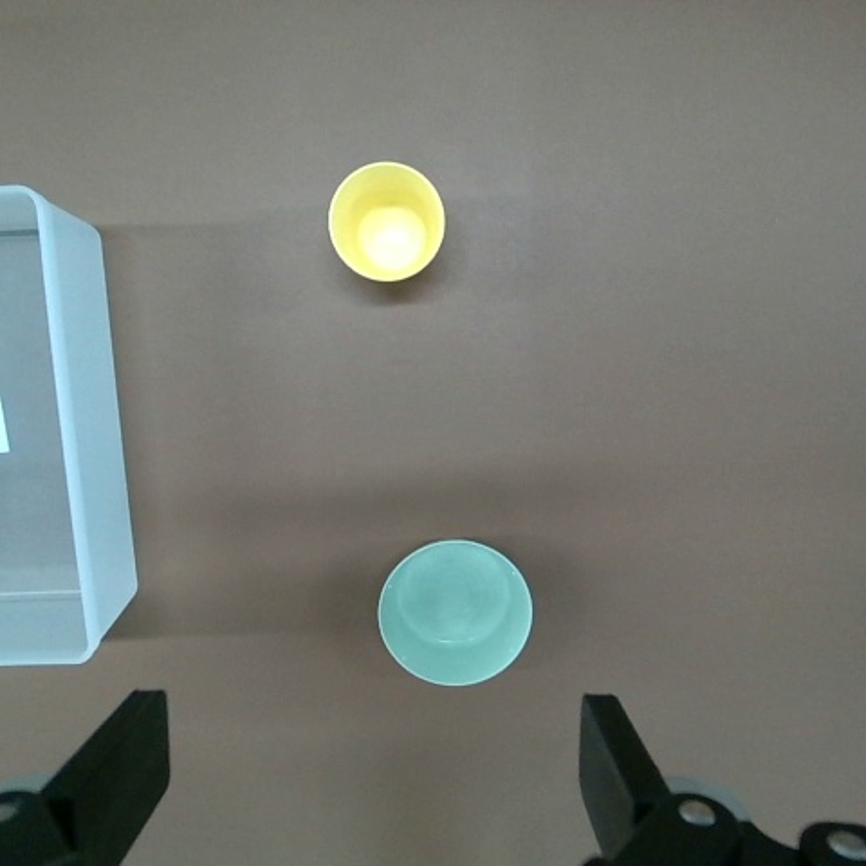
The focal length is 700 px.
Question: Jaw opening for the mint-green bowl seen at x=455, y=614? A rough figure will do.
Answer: 12 centimeters.

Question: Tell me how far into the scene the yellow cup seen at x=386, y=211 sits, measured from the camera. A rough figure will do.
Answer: 54 centimeters.

